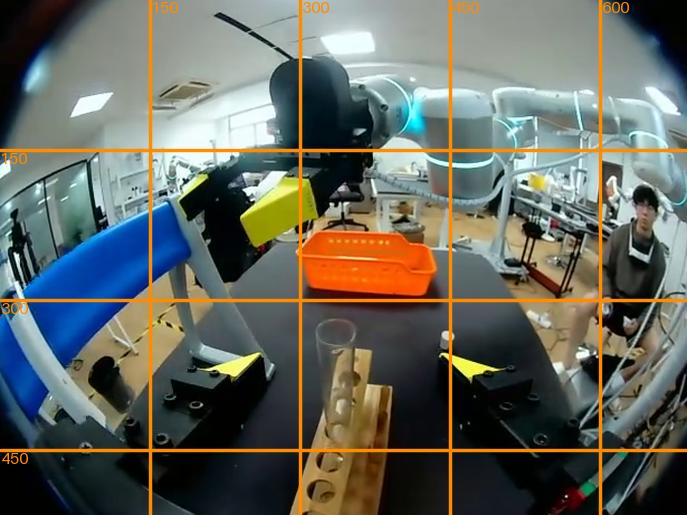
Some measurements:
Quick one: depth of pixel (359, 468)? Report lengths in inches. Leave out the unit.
6.9

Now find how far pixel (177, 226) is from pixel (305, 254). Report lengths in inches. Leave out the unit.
13.3

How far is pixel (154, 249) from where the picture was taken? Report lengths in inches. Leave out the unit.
7.2

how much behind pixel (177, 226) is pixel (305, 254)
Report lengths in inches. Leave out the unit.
12.7

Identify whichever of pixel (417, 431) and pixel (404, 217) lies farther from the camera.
pixel (404, 217)

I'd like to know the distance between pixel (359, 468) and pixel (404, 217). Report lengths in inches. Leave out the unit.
110.9

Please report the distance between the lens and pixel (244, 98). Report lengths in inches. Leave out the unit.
148.6

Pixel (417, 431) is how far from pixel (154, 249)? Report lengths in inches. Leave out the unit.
14.2

